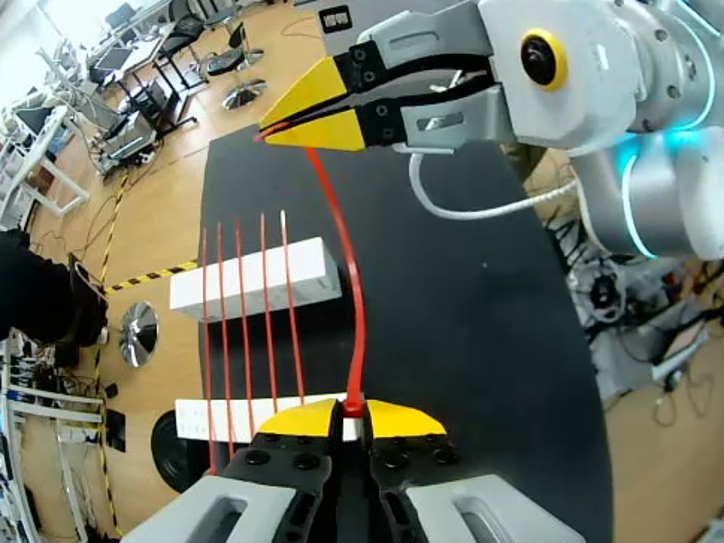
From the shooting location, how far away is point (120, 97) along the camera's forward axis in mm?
2626

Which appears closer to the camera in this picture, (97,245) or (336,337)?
(336,337)

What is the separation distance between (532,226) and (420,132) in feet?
1.60

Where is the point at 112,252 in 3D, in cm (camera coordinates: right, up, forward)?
(-177.3, 12.5, 173.8)

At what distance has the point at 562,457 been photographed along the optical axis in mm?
377

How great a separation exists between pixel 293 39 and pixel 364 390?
10.354ft

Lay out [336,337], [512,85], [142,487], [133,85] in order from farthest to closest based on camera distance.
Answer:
[133,85]
[142,487]
[336,337]
[512,85]

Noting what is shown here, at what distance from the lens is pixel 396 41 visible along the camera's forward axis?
122mm

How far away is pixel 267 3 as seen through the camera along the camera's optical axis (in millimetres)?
3085

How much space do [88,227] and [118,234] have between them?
574 millimetres

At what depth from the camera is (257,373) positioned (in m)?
0.51

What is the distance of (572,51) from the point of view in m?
0.08

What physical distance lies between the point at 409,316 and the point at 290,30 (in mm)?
3334

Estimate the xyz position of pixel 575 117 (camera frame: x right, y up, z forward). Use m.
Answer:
(0.084, 0.060, 0.092)

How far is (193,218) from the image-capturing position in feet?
5.59

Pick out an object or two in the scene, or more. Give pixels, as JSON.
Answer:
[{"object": "single red tape", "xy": [351, 264]}]

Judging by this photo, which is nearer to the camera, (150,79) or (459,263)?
(459,263)

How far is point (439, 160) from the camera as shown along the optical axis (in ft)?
2.02
